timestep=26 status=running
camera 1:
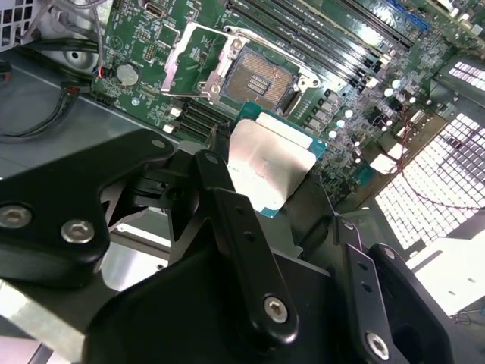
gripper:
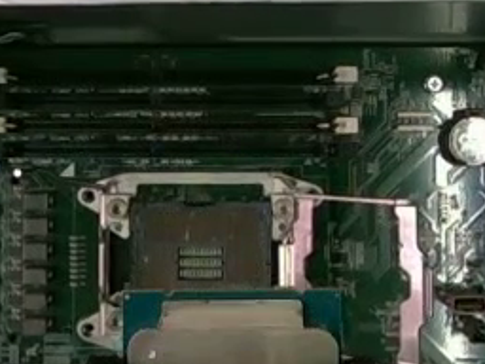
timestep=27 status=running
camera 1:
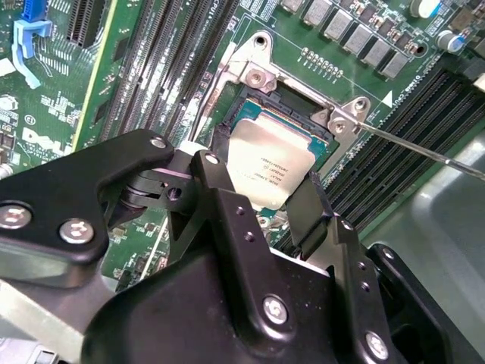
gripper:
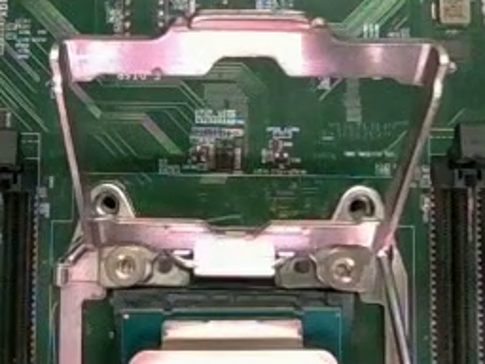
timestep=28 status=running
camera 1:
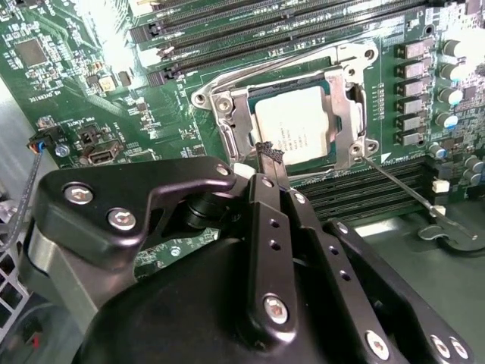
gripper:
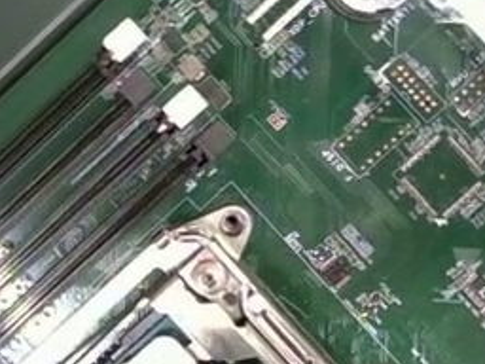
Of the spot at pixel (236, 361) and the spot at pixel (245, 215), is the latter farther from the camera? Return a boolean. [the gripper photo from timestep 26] True
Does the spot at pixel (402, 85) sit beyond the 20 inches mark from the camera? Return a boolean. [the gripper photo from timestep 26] False
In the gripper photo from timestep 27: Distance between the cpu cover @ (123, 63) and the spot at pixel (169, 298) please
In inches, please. About 2.4 inches
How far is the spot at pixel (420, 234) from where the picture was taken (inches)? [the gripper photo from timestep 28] About 7.5 inches
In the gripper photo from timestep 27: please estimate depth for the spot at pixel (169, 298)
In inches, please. About 6.3 inches
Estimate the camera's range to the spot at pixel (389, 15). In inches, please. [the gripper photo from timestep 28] About 7.2 inches
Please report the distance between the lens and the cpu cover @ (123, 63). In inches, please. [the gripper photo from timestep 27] About 4.5 inches
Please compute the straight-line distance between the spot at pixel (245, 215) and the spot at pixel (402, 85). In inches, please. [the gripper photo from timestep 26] About 3.4 inches
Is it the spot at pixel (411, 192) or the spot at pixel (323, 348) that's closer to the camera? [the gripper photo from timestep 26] The spot at pixel (323, 348)
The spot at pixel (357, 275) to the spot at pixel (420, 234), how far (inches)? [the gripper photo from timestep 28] About 0.7 inches
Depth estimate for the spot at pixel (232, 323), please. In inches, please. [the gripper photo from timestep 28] About 7.4 inches
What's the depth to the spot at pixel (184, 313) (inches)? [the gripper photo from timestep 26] About 6.2 inches
